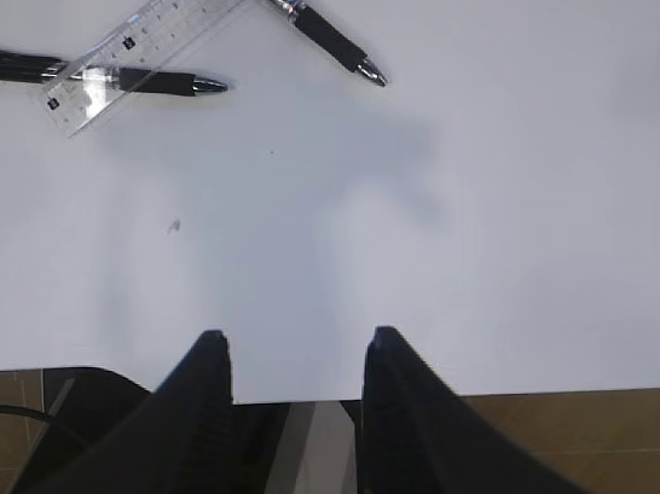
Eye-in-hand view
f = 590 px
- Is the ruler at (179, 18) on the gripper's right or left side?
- Left.
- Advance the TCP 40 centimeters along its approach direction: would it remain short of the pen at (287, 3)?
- Nope.
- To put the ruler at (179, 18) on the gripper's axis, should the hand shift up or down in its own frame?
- Up.
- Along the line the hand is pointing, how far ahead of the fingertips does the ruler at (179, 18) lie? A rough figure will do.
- 0.21 meters.
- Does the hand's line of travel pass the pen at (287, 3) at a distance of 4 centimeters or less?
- Nope.
